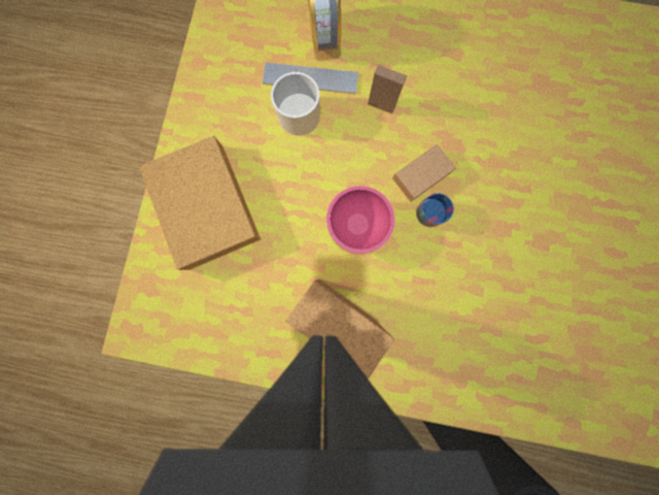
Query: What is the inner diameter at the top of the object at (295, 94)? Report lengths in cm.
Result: Approximately 5.4 cm.
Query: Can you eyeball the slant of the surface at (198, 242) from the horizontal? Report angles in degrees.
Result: Approximately 0°.
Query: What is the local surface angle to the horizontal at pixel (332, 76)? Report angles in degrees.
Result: Approximately 0°.
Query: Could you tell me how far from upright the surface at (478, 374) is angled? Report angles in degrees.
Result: Approximately 90°.
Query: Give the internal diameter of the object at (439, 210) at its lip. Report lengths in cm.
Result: Approximately 3.6 cm.
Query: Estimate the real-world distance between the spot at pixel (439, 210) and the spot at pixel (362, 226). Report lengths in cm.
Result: Approximately 10.1 cm.
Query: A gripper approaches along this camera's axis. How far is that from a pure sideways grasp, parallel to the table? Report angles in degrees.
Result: Approximately 84°.
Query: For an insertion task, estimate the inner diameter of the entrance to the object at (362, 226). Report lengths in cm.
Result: Approximately 7.2 cm.
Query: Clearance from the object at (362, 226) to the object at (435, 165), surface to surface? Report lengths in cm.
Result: Approximately 3.6 cm.
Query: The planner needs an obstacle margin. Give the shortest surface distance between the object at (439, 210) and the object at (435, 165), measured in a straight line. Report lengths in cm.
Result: Approximately 0.8 cm.
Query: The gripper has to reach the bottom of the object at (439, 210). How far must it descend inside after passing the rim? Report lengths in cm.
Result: Approximately 2.1 cm.
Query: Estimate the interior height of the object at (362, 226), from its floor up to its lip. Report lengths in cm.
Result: Approximately 3.2 cm.
